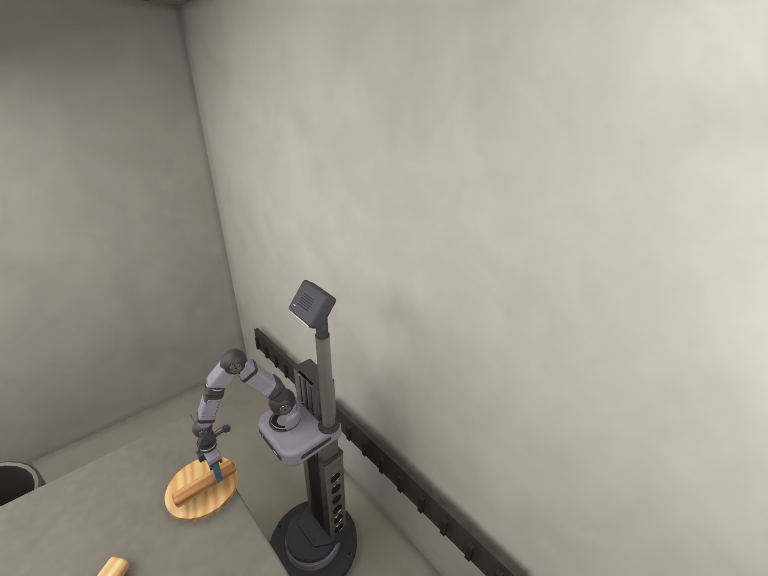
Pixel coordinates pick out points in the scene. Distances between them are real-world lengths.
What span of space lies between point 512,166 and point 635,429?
2.497 feet

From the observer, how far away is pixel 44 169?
2.08 metres

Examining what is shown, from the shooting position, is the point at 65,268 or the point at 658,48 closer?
the point at 658,48

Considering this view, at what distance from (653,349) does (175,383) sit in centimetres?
323.5

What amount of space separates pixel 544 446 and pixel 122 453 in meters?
1.82

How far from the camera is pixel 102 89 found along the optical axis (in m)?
2.12

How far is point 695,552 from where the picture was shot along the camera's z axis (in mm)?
981

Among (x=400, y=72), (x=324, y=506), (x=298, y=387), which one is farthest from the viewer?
(x=324, y=506)

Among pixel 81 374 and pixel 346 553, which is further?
pixel 81 374

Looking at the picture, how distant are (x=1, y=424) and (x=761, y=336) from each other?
3599mm

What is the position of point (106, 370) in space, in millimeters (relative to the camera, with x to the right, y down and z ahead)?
(-1948, 579, 2677)

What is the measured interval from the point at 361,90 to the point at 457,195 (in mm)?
535

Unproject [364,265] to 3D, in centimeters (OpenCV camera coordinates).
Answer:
(-8.5, -9.8, 165.9)

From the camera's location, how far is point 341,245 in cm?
174.3

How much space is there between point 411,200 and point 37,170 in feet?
6.98

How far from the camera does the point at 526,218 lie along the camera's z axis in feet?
3.39

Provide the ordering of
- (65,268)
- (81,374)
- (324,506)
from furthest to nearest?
(81,374), (65,268), (324,506)

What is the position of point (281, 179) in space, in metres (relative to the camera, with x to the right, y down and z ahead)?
(-0.527, -0.558, 1.960)

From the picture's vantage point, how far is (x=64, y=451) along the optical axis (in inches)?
104.16

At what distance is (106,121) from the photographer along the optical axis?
2.18 m

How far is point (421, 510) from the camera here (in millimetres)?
1818

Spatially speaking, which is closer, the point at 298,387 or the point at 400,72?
the point at 400,72

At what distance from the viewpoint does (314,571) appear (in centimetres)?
199.2
